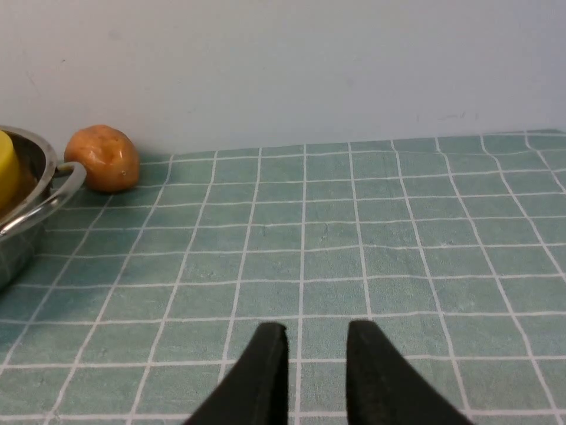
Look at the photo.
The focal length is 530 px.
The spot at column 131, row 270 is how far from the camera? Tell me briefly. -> Along the camera's viewing axis, the spot at column 131, row 270 is 40.2 centimeters out.
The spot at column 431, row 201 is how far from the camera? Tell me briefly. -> Along the camera's viewing axis, the spot at column 431, row 201 is 45.8 centimeters out.
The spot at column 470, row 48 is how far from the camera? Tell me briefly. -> Along the camera's viewing axis, the spot at column 470, row 48 is 50.5 centimeters out.
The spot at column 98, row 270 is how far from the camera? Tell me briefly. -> Along the camera's viewing axis, the spot at column 98, row 270 is 40.4 centimeters out.
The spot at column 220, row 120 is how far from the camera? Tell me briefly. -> Along the camera's viewing axis, the spot at column 220, row 120 is 55.9 centimeters out.
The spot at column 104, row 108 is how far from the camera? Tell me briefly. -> Along the camera's viewing axis, the spot at column 104, row 108 is 55.6 centimeters out.
